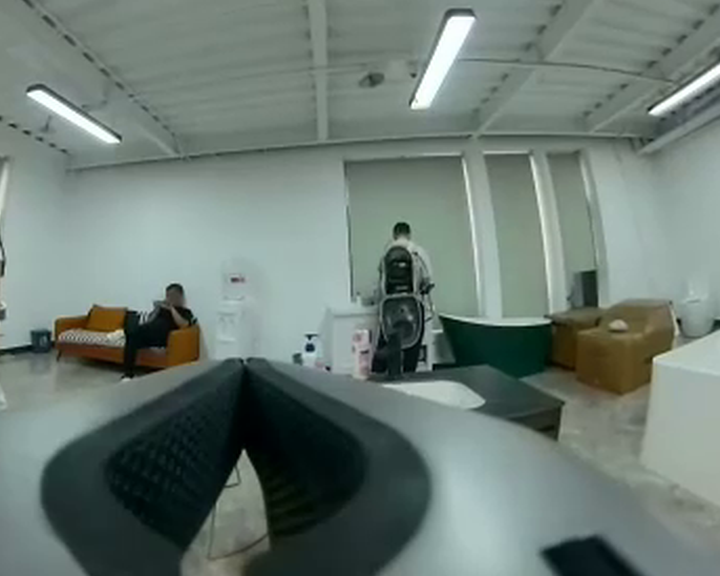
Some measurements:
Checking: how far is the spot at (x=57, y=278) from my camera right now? 3.10 m
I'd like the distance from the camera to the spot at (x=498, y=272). 3.87 m
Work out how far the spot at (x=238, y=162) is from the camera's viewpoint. 3.43 m
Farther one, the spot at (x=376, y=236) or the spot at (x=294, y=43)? the spot at (x=376, y=236)
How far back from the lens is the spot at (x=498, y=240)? 3.93 m
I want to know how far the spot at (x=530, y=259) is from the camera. 4.00 m
